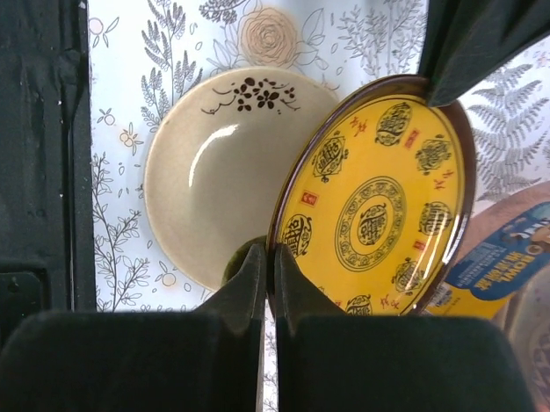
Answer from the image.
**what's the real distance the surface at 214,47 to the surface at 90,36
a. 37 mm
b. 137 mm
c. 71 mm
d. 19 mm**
c

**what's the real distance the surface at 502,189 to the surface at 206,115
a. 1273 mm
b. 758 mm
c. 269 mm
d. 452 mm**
c

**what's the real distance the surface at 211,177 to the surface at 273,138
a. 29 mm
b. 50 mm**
b

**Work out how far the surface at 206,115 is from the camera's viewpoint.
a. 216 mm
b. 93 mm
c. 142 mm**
a

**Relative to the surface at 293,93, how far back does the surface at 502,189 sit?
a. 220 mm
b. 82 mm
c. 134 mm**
b

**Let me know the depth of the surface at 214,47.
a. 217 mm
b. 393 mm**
a

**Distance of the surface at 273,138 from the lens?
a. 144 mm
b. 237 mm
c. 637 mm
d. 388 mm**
b

